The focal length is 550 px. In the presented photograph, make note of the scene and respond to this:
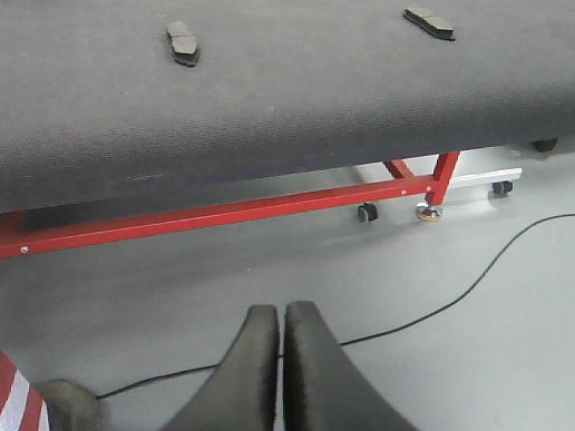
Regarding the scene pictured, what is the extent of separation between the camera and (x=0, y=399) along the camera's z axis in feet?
2.713

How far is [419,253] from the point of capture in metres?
1.420

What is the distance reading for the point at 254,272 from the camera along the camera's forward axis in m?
1.321

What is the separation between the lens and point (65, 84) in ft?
2.086

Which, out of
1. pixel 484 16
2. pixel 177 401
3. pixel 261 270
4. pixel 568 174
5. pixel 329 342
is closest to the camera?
pixel 329 342

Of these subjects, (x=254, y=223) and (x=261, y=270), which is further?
(x=254, y=223)

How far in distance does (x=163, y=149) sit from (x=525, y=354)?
1.123 metres

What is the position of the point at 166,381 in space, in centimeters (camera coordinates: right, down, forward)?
(-27.1, 37.0, 123.3)

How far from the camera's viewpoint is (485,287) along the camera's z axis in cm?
151.5

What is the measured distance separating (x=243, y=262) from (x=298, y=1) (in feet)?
2.215

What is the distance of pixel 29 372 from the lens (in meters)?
1.225

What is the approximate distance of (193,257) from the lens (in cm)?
152.7

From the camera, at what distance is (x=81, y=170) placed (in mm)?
567

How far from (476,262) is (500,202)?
32.3cm

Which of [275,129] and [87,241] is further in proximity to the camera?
[87,241]

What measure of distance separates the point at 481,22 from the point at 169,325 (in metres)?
0.957

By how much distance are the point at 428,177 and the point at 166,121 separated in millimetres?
1195

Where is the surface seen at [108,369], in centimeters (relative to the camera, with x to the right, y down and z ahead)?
(-40.4, 34.7, 124.5)

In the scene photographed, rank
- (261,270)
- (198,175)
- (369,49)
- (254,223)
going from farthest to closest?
(254,223)
(261,270)
(369,49)
(198,175)

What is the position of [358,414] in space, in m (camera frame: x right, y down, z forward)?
(0.010, 0.027, 0.076)

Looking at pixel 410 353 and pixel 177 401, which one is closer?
pixel 177 401

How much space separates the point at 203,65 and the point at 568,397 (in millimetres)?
1123

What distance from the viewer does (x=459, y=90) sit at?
69.2 centimetres
